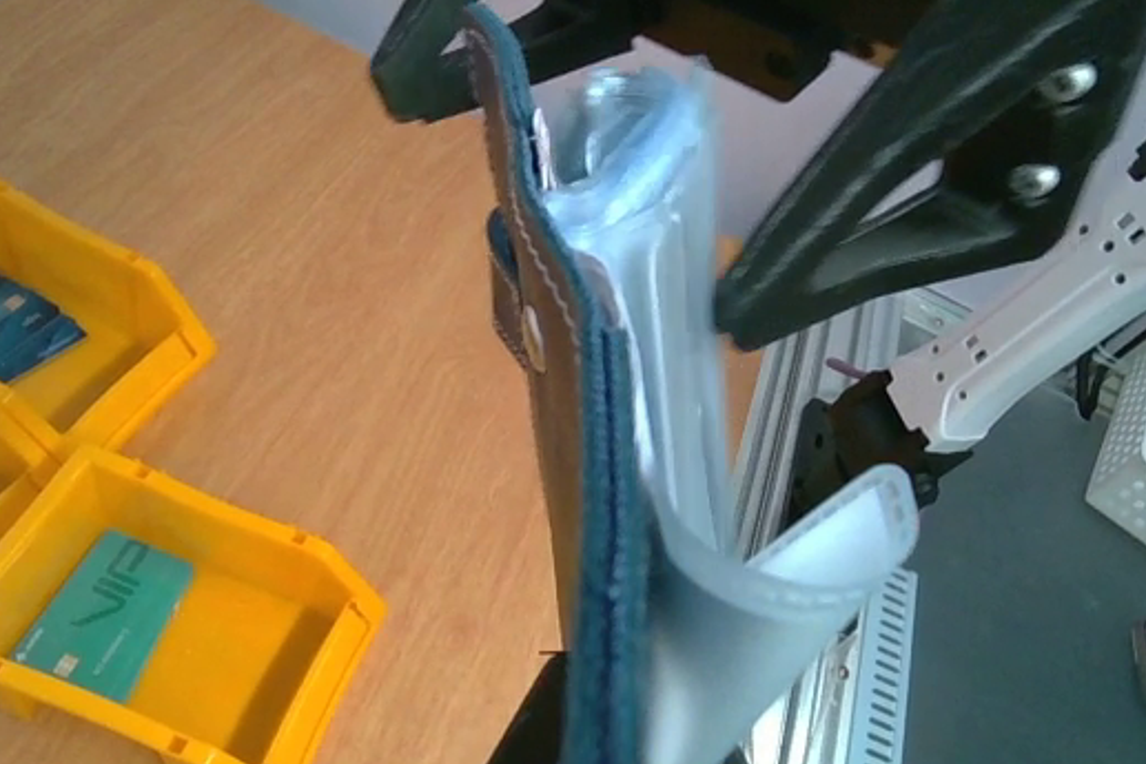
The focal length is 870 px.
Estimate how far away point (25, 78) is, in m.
0.664
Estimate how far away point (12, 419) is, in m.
0.450
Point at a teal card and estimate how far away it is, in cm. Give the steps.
Pixel: (94, 636)
Edges: (61, 590), (155, 639)
Size in the image = sqrt((155 - 61)^2 + (639 - 590)^2) = 106 px
Actual size: about 5.8 cm
Depth = focal length * actual size / size in the image = 870 * 5.8 / 106 = 47.6 cm
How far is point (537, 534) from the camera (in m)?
0.595
